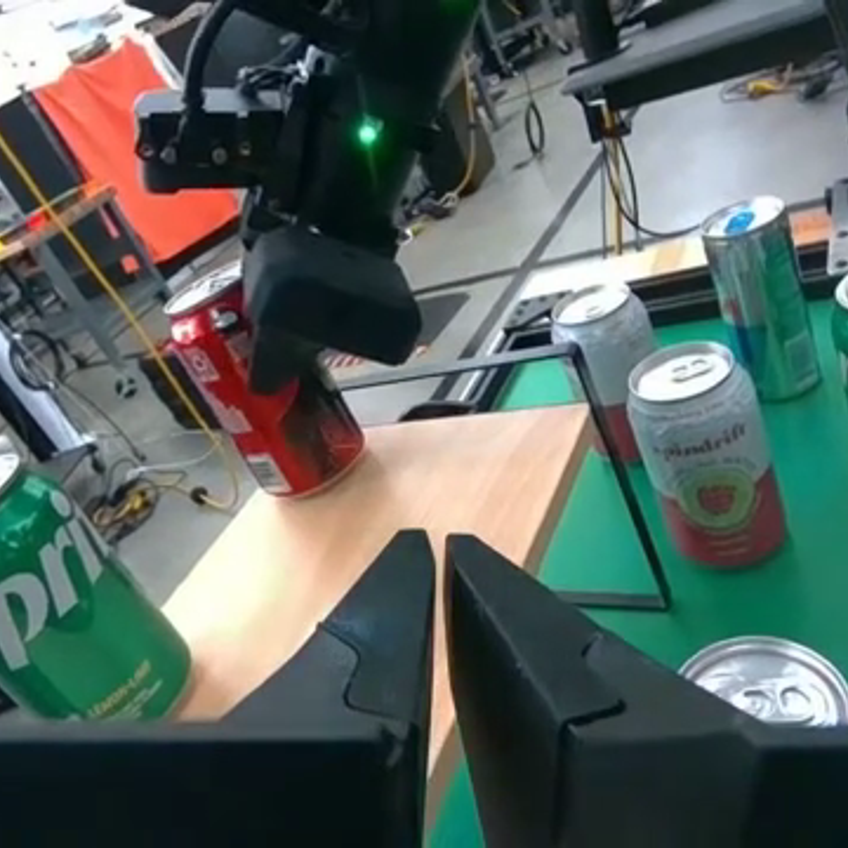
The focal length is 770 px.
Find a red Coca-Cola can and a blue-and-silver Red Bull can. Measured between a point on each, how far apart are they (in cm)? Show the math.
Red Coca-Cola can: at (295, 432), depth: about 39.9 cm
Blue-and-silver Red Bull can: at (745, 234), depth: about 48.8 cm
Difference across the image: about 30.8 cm
Depth difference = 48.8 - 39.9 = 8.9 cm
Total distance = sqrt(difference across the image^2 + depth difference^2) = sqrt(30.8^2 + 8.9^2) = 32.1 cm
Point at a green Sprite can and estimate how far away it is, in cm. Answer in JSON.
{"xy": [17, 578], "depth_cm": 27.3}
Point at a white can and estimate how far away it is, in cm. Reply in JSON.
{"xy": [604, 321], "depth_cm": 50.3}
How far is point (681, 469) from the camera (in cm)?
40.8
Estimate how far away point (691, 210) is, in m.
2.787
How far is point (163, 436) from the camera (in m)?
3.398
